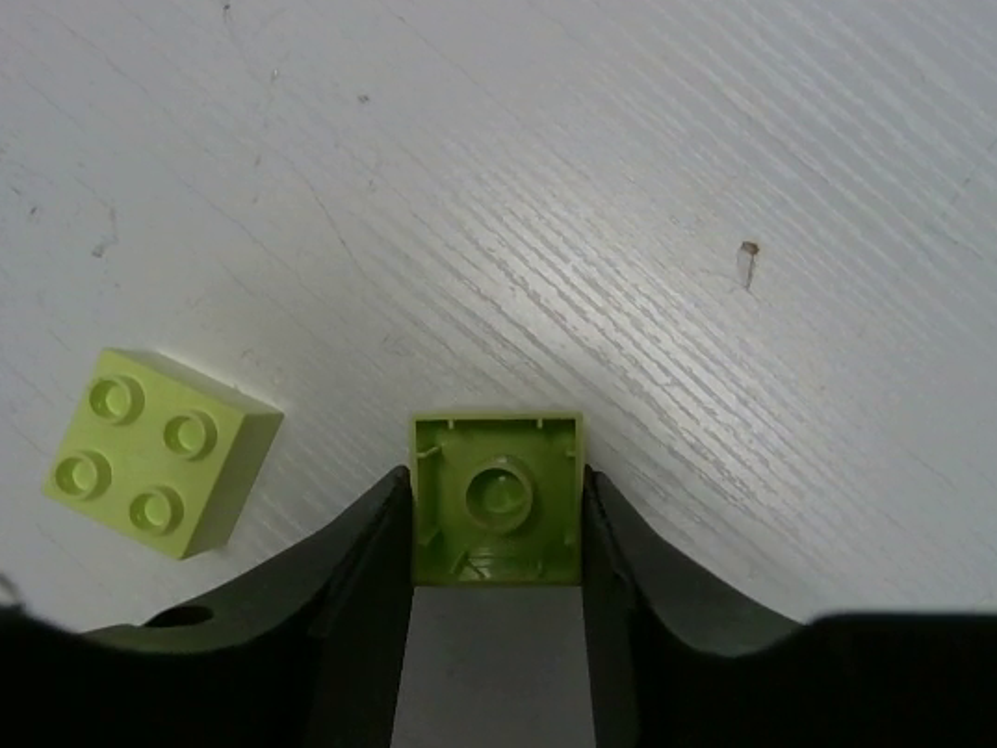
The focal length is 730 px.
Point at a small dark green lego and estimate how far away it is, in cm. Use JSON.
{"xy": [496, 477], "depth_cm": 13.3}
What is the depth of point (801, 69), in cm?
15.1
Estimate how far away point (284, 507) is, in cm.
15.6
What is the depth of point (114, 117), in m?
0.16
